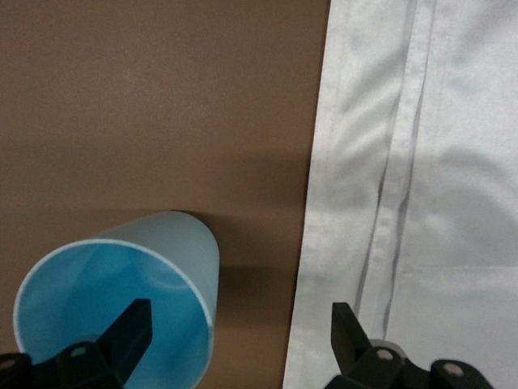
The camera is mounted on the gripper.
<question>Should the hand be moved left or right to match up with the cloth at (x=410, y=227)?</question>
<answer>Right.</answer>
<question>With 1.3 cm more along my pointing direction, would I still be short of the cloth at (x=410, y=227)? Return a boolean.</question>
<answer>True</answer>
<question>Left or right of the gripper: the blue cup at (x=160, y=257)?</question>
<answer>Left.</answer>
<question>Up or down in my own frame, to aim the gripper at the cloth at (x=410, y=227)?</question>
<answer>Up.</answer>
